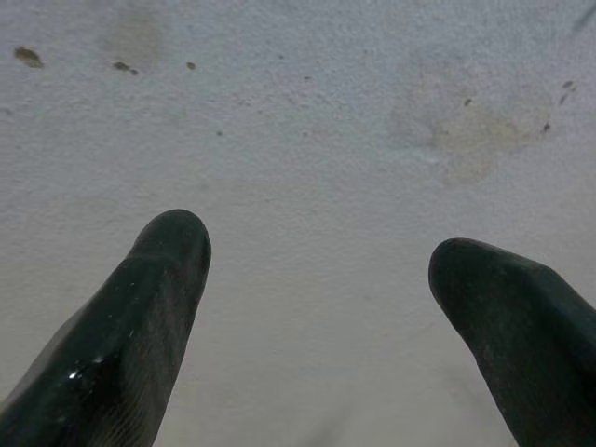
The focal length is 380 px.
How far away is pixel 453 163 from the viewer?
0.770 ft

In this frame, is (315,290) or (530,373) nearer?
(530,373)

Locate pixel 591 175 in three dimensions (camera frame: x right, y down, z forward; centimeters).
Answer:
(21.4, -3.7, 27.1)

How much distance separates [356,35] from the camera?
0.177m

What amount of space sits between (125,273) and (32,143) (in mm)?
139

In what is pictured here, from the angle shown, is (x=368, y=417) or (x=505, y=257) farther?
(x=368, y=417)

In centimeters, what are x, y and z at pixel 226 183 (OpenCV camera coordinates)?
(-3.9, -2.2, 20.3)

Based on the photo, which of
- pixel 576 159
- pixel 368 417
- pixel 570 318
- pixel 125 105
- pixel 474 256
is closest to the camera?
pixel 570 318

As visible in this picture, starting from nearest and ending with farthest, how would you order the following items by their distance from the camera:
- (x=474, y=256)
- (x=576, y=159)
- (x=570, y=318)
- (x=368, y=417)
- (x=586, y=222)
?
(x=570, y=318) < (x=474, y=256) < (x=576, y=159) < (x=586, y=222) < (x=368, y=417)

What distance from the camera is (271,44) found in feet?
0.558

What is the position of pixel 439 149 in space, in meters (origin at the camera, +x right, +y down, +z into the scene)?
(0.085, -0.046, 0.226)

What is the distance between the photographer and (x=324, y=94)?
190mm

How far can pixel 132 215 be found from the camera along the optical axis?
0.199 metres

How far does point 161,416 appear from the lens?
74 millimetres

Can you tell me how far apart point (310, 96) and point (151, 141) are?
0.081 m

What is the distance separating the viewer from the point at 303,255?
0.806 feet

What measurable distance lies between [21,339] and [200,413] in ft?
0.481

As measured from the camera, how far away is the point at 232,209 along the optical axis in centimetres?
21.2

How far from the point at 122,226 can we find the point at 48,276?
0.052 metres

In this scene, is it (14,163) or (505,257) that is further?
(14,163)

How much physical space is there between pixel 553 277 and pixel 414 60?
0.502ft

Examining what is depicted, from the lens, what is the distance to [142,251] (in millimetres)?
78

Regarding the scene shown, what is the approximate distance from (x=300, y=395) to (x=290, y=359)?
2.07 inches
